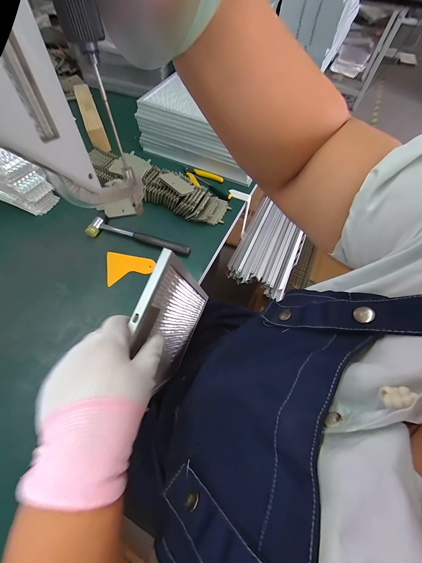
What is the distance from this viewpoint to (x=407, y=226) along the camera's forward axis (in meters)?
0.17

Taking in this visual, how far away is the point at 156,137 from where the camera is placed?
2.099 ft

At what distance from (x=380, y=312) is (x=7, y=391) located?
0.53 metres

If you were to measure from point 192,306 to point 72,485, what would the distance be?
40.7 cm

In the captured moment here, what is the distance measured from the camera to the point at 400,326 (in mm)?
163

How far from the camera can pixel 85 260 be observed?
53.7 centimetres

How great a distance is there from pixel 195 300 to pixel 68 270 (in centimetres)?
30.9

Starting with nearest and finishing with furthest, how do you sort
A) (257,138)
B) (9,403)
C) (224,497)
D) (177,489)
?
(224,497) < (177,489) < (257,138) < (9,403)

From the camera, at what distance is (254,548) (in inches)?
5.33

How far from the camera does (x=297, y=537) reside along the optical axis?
0.13 metres

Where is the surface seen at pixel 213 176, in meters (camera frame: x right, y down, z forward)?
(0.005, -0.289, 0.622)

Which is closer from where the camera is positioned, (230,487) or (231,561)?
(231,561)

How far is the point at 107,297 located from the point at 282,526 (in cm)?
42.1

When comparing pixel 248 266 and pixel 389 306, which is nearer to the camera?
pixel 389 306

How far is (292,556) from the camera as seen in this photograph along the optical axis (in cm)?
12.9

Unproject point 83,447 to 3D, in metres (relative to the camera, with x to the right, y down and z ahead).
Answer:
(-0.081, 0.105, 0.144)

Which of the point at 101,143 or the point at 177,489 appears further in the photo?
the point at 101,143

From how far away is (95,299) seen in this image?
17.86 inches

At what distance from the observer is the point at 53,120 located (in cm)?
15.0

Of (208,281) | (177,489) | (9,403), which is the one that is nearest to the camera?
(177,489)

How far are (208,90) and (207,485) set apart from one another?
0.32 metres

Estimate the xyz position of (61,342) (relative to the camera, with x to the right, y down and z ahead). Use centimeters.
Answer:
(-26.9, 10.8, 40.7)

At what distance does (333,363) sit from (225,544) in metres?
0.14
